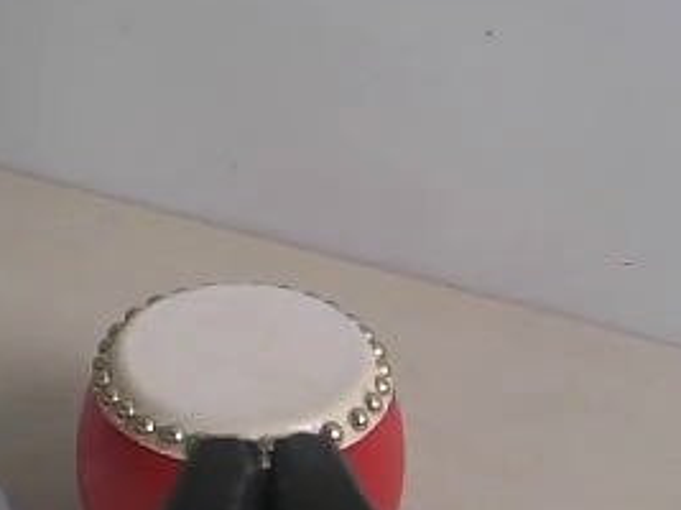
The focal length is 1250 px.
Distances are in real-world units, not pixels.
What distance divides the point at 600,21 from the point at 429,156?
13.3 cm

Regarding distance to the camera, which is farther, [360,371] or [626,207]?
[626,207]

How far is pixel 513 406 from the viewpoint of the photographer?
2.200 ft

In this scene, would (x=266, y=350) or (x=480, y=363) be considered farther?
(x=480, y=363)

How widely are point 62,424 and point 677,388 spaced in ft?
1.072

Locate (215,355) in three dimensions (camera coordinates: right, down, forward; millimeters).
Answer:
(-52, 41, 518)

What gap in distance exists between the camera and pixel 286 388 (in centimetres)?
50.4

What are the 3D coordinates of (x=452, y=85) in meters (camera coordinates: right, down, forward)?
(0.064, -0.098, 0.722)

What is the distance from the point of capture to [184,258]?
0.774m

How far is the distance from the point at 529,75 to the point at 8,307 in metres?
0.321

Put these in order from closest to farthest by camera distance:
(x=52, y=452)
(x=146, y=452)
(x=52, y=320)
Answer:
(x=146, y=452), (x=52, y=452), (x=52, y=320)

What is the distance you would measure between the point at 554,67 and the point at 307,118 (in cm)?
15.8

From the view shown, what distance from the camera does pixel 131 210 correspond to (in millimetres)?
824

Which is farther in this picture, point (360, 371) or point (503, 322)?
point (503, 322)

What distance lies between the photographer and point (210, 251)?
2.578 ft

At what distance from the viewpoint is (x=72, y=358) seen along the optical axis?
0.674 metres

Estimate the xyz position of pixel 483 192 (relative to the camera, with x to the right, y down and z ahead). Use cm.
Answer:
(8.4, -3.7, 74.7)

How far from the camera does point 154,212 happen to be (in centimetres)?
82.3

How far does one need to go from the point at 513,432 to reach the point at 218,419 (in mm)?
217

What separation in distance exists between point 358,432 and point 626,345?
11.01 inches

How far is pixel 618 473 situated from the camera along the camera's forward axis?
0.631 m

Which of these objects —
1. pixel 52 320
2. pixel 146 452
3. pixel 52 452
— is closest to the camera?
pixel 146 452

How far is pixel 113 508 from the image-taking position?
1.644ft
